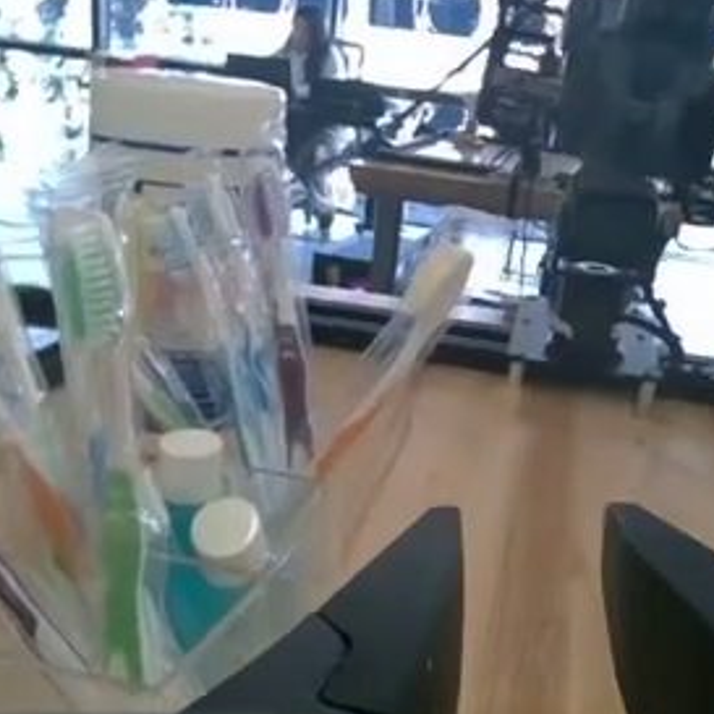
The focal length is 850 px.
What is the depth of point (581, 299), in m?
0.69
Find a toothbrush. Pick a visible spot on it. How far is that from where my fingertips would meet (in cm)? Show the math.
Where the fingertips would meet: pixel (541, 528), depth ≈ 11.0 cm
Toothbrush: pixel (87, 278), depth ≈ 21.9 cm
Ahead = object depth − fingertip depth = 21.9 − 11.0 = 10.9 cm
Right of the fingertips ≈ -10.8 cm
Down from the fingertips ≈ -4.5 cm
Distance = √(ahead² + right² + down²) = √(10.9² + (-10.8)² + (-4.5)²) = 16.0 cm
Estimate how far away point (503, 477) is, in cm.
53.4
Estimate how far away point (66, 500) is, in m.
0.23
